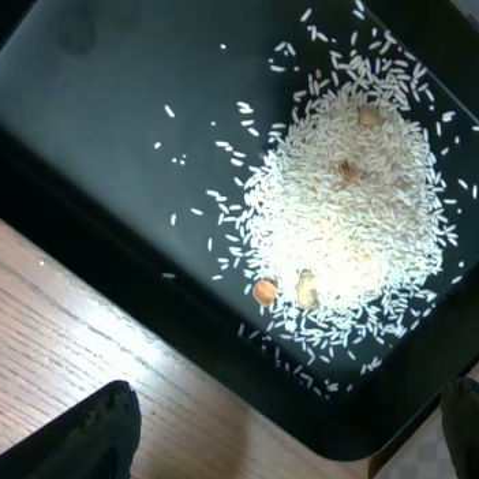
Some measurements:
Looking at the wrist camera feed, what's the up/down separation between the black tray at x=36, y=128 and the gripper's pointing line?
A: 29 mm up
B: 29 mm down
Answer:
A: 29 mm up
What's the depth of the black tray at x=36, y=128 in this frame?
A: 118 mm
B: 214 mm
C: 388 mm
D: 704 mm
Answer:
B: 214 mm
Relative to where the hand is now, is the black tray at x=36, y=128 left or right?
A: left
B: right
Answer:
A: left
